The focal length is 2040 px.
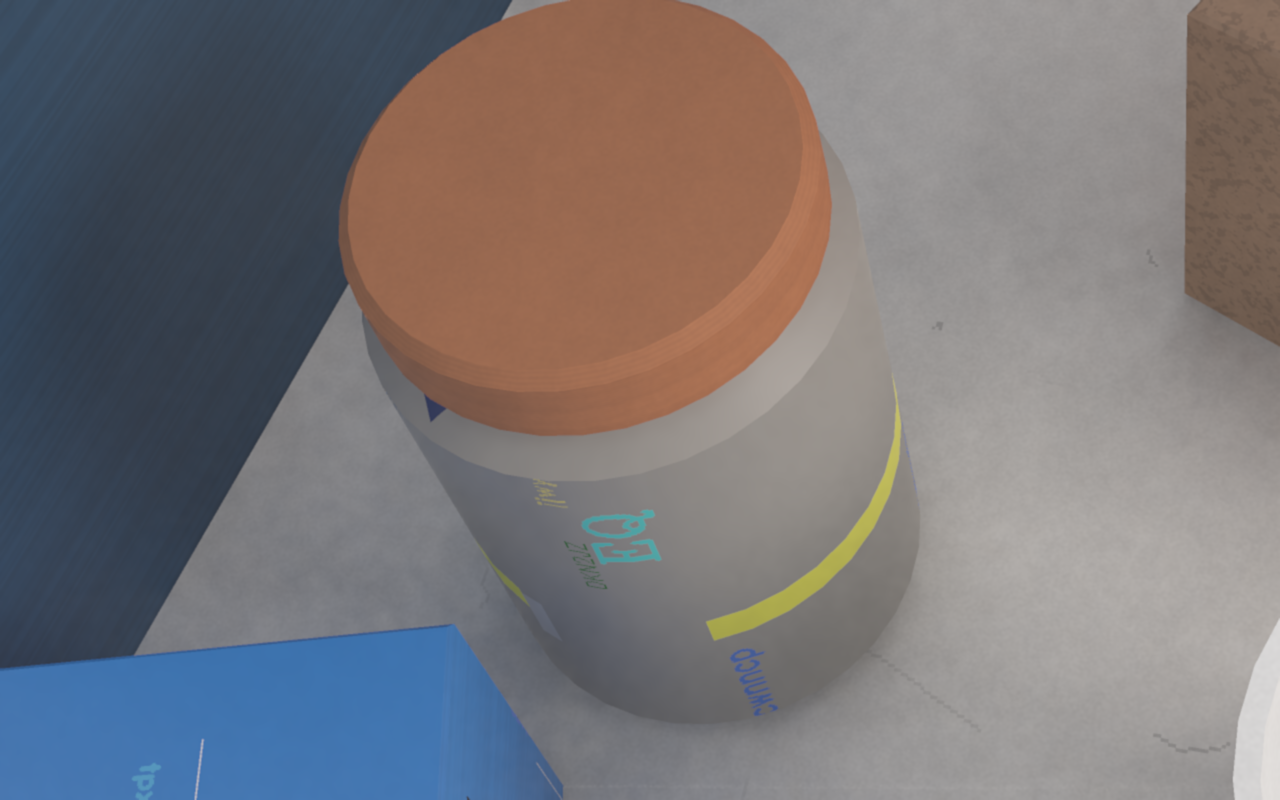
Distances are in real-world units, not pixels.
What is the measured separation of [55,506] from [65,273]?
0.041 meters

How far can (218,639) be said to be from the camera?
375 mm

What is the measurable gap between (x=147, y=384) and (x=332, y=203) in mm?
60

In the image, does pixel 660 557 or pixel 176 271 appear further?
pixel 176 271

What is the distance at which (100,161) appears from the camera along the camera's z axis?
13.16 inches

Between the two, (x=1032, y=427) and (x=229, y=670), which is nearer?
(x=229, y=670)

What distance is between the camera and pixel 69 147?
1.072 feet

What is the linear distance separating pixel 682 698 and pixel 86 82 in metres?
0.138

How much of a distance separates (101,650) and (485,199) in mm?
141

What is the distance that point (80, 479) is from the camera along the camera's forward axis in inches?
13.78

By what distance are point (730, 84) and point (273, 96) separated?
0.127 meters

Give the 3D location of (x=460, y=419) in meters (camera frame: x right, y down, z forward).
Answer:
(-0.024, 0.003, 0.275)

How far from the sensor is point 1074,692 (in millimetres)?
334

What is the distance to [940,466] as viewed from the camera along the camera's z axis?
1.184 feet

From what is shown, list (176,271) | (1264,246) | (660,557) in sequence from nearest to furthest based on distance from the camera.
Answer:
(660,557)
(1264,246)
(176,271)

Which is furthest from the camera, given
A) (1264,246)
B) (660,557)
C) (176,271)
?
(176,271)

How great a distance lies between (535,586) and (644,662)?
0.077 feet

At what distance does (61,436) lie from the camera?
1.124 feet

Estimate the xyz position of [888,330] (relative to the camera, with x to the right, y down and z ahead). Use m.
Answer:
(0.046, -0.013, 0.378)

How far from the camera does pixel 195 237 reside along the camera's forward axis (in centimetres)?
36.3

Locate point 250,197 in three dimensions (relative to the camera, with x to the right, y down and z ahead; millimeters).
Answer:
(-72, -37, 375)

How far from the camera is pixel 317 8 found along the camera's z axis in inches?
14.93

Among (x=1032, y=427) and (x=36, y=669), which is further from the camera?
(x=1032, y=427)
